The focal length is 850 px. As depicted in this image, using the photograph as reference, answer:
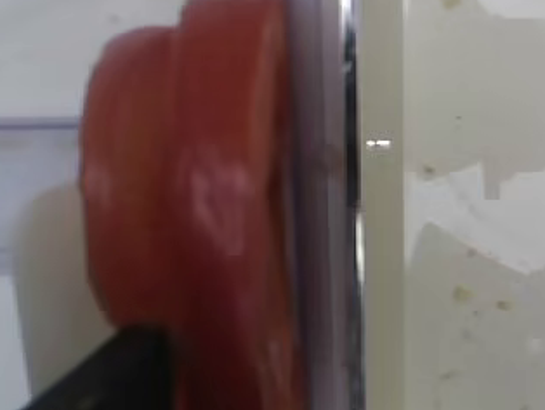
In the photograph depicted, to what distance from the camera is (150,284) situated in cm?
12.4

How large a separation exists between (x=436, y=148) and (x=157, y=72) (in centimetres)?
7.1

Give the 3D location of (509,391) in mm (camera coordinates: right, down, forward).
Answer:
(54, 43, 191)

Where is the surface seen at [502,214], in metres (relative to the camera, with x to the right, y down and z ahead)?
(0.049, 0.002, 0.177)

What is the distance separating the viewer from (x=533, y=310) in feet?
0.60

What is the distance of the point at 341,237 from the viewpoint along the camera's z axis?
7.14 inches

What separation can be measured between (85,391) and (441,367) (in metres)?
0.11

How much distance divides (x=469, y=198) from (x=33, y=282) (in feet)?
0.30

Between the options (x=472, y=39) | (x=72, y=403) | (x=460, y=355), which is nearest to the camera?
(x=72, y=403)

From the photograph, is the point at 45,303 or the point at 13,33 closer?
the point at 45,303

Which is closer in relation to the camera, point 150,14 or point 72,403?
point 72,403

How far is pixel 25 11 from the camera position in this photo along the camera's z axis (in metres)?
0.18

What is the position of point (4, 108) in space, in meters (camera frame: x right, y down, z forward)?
(-0.056, -0.020, 0.186)

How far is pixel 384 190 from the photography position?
7.02 inches

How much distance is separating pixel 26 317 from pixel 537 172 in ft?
0.34

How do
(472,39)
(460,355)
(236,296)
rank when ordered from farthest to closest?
1. (460,355)
2. (472,39)
3. (236,296)

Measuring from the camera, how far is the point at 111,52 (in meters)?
0.13

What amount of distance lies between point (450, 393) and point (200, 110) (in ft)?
0.35

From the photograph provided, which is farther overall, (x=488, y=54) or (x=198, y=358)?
(x=488, y=54)

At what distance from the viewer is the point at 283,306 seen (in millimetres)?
142

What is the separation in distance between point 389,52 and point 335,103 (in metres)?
0.01

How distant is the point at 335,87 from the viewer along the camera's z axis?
0.566ft

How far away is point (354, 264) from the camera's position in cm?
18.3
